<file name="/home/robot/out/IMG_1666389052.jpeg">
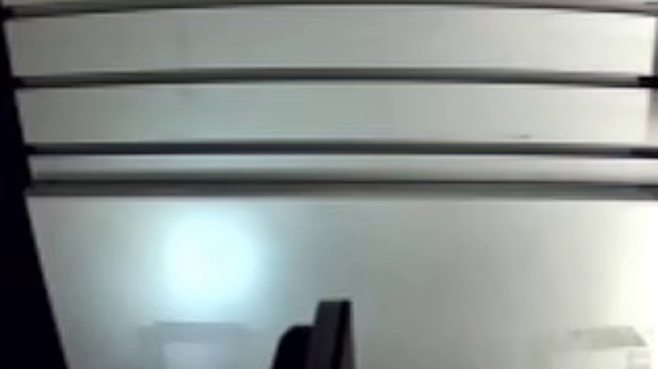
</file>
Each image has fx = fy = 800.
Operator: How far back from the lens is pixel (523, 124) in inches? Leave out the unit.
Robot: 20.0
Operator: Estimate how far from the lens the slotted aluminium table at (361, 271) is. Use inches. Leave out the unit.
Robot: 21.8
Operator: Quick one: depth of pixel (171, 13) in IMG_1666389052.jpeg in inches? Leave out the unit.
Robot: 19.4
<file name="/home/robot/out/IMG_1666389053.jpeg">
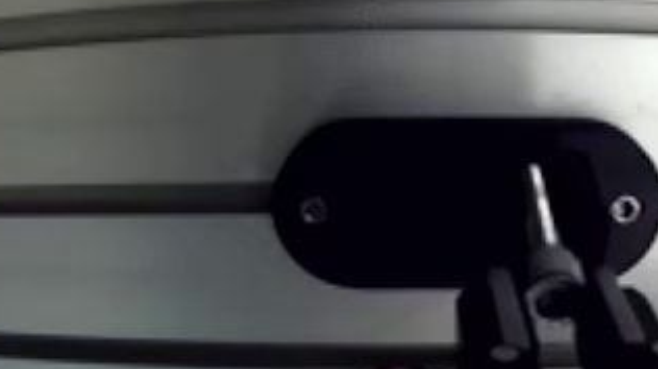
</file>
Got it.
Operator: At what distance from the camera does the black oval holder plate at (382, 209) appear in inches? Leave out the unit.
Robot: 8.2
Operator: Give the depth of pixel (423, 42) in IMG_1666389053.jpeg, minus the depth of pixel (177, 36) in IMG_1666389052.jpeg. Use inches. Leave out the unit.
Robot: -11.6
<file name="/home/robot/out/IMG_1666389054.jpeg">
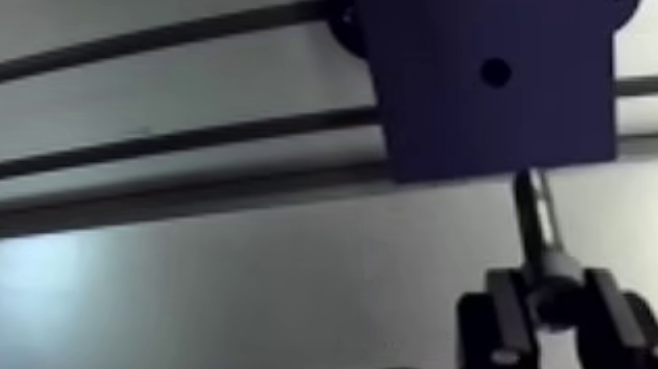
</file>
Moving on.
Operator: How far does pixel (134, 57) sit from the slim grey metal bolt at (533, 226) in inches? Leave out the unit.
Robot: 8.0
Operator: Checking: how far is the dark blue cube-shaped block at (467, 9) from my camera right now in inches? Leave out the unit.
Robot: 8.9
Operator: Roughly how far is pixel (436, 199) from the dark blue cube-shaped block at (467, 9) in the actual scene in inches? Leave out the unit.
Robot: 5.2
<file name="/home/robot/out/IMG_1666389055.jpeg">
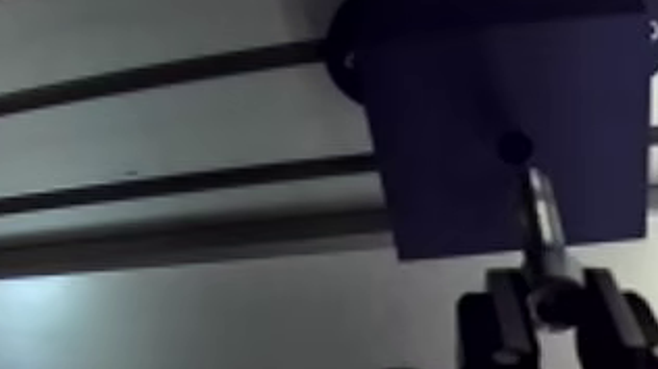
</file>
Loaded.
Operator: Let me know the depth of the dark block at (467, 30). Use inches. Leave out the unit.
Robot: 7.5
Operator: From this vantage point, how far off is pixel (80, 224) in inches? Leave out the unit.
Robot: 13.6
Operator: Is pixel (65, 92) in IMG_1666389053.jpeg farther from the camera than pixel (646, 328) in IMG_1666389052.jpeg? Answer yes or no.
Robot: No.
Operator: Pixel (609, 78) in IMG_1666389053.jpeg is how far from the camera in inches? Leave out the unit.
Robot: 7.9
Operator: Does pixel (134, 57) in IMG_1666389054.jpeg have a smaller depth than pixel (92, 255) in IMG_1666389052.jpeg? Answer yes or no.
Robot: Yes.
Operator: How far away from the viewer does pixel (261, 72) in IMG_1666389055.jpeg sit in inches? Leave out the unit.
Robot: 11.2
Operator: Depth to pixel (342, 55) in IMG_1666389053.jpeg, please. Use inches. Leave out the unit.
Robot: 8.2
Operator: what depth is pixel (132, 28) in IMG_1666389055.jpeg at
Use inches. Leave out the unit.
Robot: 11.0
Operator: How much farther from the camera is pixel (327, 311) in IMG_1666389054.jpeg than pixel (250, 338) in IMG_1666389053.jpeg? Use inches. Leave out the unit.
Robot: 6.2
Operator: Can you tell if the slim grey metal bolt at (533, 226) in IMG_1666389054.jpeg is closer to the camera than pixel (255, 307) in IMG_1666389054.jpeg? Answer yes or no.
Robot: Yes.
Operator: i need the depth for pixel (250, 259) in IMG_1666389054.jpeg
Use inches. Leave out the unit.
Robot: 14.7
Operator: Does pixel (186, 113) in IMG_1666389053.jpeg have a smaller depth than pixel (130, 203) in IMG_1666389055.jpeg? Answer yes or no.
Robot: Yes.
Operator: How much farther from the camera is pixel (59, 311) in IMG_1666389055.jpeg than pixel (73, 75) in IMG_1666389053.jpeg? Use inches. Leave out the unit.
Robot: 5.8
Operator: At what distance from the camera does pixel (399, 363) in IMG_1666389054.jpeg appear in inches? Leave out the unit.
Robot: 16.1
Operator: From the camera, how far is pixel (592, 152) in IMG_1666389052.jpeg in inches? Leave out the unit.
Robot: 20.3
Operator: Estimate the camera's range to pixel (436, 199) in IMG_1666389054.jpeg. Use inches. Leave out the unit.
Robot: 13.5
